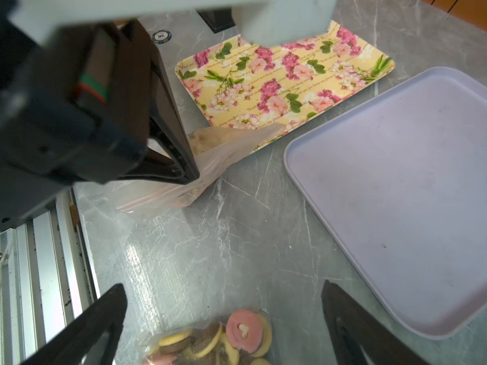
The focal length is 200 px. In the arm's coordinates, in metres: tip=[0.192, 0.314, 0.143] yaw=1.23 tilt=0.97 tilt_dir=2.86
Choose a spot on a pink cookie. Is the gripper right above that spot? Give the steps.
Pink cookie: pixel (244, 330)
Spot straight below the gripper: (234, 297)
Gap right in the picture: about 0.008 m
Gap up in the picture: about -0.023 m
Picture right, in the arm's axes = (cos(yaw), sin(yaw)) = (cos(1.23), sin(1.23)) = (0.334, 0.942)
Picture up, in the arm's axes = (-sin(yaw), cos(yaw)) = (-0.942, 0.334)
Move = gap right * picture right + gap up * picture up = 0.008 * (0.334, 0.942) + (-0.023) * (-0.942, 0.334) = (0.024, 0.000) m
New position = tip + move = (0.192, 0.314) + (0.024, 0.000) = (0.216, 0.314) m
Distance to move = sqrt(0.024^2 + 0.000^2) = 0.024 m
Lined up (within 0.02 m)? 0.024 >= 0.02, so no
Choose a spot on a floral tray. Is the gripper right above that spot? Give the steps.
Floral tray: pixel (250, 85)
Spot straight below the gripper: (234, 297)
Gap right in the picture: about 0.029 m
Gap up in the picture: about 0.279 m
Picture right, in the arm's axes = (cos(yaw), sin(yaw)) = (cos(1.23), sin(1.23)) = (0.334, 0.942)
Picture up, in the arm's axes = (-sin(yaw), cos(yaw)) = (-0.942, 0.334)
Move = gap right * picture right + gap up * picture up = 0.029 * (0.334, 0.942) + 0.279 * (-0.942, 0.334) = (-0.253, 0.121) m
New position = tip + move = (0.192, 0.314) + (-0.253, 0.121) = (-0.061, 0.435) m
Distance to move = sqrt((-0.253)^2 + 0.121^2) = 0.280 m
Lined up (within 0.02 m)? 0.280 >= 0.02, so no
